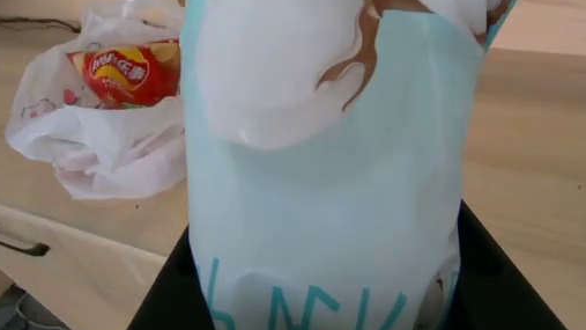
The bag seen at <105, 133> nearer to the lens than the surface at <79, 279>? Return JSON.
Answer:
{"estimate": true}
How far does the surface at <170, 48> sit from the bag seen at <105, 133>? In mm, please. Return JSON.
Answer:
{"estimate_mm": 231}
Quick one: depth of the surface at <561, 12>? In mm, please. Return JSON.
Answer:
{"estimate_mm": 552}
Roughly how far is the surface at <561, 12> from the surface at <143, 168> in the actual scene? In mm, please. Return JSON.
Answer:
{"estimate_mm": 616}
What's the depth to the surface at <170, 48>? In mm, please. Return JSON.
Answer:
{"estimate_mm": 533}
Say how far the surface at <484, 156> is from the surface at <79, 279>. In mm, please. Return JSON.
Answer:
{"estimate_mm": 602}
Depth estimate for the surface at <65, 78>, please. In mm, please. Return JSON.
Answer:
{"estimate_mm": 511}
